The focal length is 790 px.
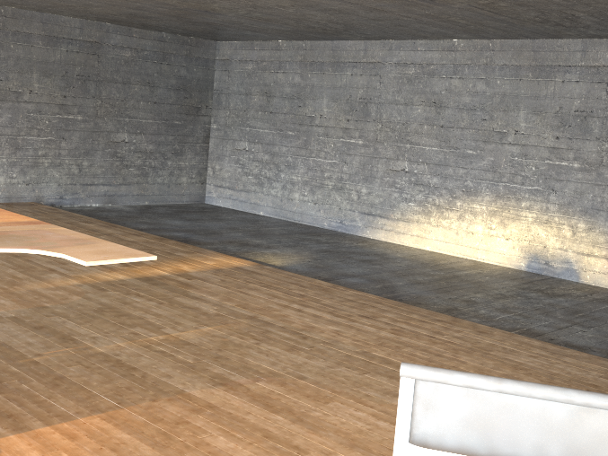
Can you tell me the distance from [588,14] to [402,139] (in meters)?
3.61

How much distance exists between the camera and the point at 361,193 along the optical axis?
34.7 feet

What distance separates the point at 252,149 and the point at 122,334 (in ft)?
23.8

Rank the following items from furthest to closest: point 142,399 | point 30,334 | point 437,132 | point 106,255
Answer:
point 437,132 → point 30,334 → point 142,399 → point 106,255

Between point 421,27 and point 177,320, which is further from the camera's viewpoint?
point 421,27

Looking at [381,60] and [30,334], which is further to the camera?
[381,60]

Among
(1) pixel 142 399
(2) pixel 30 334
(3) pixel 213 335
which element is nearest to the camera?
(1) pixel 142 399

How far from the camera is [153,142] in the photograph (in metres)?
11.9

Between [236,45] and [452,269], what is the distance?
17.9 ft

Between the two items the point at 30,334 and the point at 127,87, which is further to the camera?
the point at 127,87

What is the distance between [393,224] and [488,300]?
3083mm

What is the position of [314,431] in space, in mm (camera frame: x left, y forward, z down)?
(-49, 3726, 936)

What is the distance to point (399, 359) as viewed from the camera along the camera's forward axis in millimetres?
4955

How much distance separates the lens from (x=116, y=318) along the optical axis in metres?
5.32

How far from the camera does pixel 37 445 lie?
3.32 meters

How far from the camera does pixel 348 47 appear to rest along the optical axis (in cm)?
1061

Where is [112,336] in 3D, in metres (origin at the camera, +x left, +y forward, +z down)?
(1.18, 4.92, 0.66)

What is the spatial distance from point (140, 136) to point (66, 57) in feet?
5.42

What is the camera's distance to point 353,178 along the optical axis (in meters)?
10.7

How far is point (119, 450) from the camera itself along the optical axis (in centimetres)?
335

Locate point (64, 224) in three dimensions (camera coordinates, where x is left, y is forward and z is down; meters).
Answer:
(2.71, 8.95, -0.04)

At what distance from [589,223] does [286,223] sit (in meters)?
4.32

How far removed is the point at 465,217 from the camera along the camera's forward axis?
9508 mm
